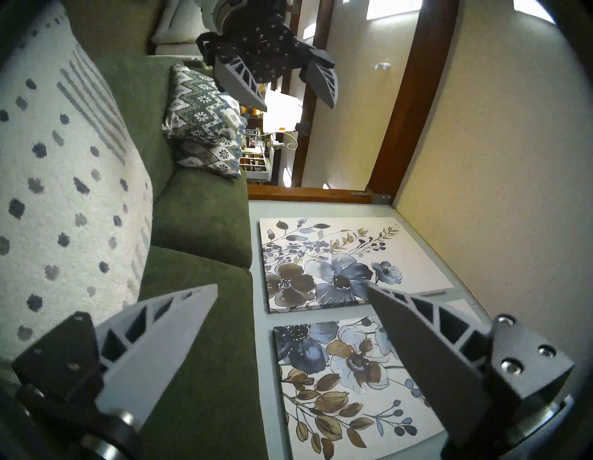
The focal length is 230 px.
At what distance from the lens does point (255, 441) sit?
1.497 feet

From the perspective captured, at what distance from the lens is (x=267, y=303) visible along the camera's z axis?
1.164 meters

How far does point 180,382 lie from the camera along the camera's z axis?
1.549 feet

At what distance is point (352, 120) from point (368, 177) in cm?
100.3

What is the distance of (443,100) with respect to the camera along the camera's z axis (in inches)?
64.43

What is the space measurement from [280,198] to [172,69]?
1301mm

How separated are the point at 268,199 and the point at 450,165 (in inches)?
60.26

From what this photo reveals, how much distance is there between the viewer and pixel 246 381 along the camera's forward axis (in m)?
0.566

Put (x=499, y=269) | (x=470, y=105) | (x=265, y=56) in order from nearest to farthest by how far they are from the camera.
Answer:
(x=265, y=56) → (x=499, y=269) → (x=470, y=105)

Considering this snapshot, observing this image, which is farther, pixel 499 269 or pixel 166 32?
pixel 166 32

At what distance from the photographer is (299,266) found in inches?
54.46

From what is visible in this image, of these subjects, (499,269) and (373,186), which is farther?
(373,186)

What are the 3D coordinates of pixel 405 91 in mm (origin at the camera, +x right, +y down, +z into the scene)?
(968, -1180, 1773)

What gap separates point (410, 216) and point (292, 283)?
4.629ft

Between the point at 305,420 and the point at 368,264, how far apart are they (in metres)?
0.970

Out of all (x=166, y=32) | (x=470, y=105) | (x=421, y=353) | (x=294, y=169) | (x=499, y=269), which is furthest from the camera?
(x=294, y=169)

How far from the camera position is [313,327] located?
107.3cm

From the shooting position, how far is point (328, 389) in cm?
84.9

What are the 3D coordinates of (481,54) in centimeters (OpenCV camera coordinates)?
(134.9, -123.9, 120.6)

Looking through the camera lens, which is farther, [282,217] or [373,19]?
[373,19]

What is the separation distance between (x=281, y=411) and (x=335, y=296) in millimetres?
630

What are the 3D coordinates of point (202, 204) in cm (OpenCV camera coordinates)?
(-41.6, -10.9, 101.8)

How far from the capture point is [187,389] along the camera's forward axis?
0.468 meters
